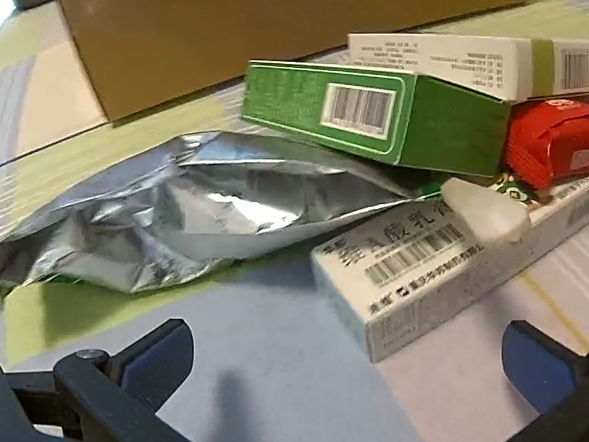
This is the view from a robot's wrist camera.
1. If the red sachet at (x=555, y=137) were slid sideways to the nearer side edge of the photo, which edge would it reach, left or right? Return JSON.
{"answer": "right"}
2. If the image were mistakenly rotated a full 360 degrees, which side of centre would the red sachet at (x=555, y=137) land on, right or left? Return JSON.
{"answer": "right"}
